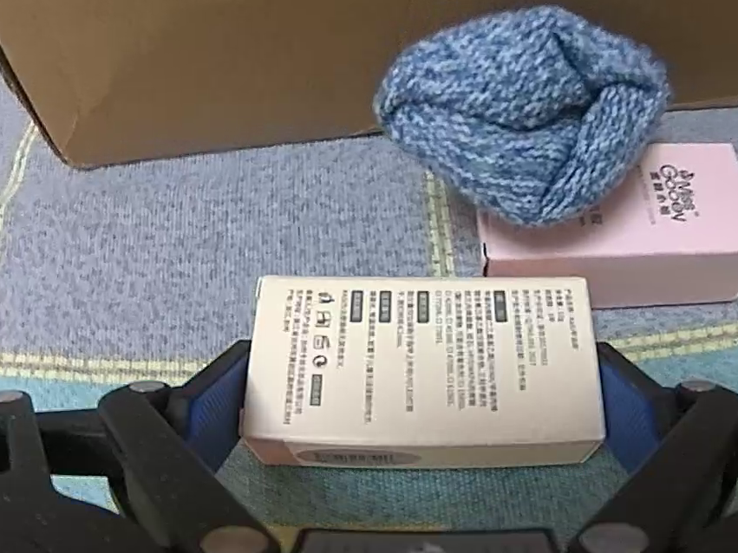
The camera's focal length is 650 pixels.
rolled blue marled knitted sock pixel: (524, 125)
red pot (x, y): not in view
